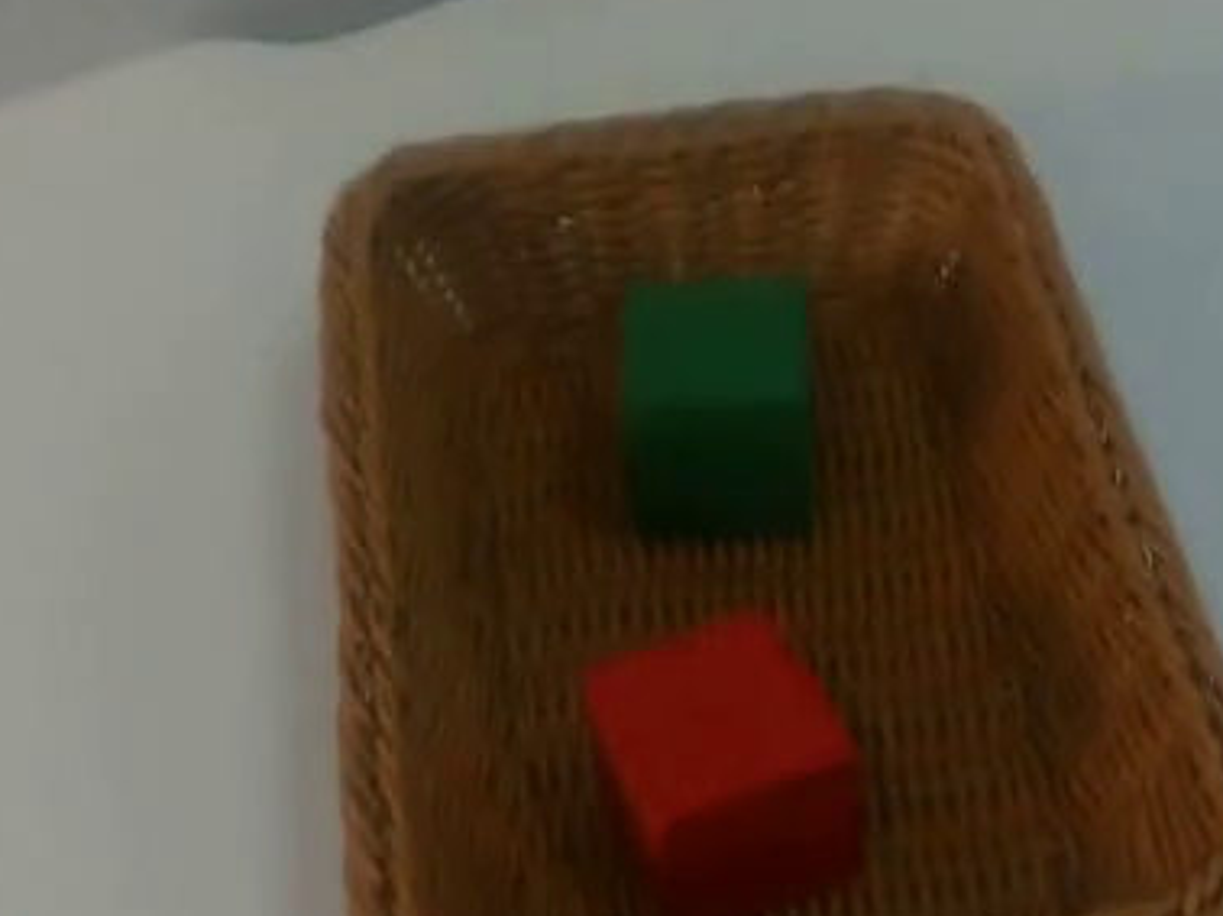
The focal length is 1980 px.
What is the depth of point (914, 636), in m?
0.524
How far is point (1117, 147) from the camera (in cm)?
66.2
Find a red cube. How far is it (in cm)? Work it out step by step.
Pixel: (736, 775)
Opposite edges: (685, 635), (782, 903)
Size in the image = sqrt((782 - 685)^2 + (903 - 635)^2) = 285 px
Real size: about 6.7 cm
Distance = focal length * real size / size in the image = 1980 * 6.7 / 285 = 46.5 cm
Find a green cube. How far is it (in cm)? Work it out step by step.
Pixel: (719, 428)
Opposite edges: (718, 279), (718, 535)
Size in the image = 535 - 279 = 256 px
Real size: about 6.8 cm
Distance = focal length * real size / size in the image = 1980 * 6.8 / 256 = 52.6 cm
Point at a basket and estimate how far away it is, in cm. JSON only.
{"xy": [985, 597], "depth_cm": 53.1}
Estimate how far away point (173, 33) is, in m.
0.718
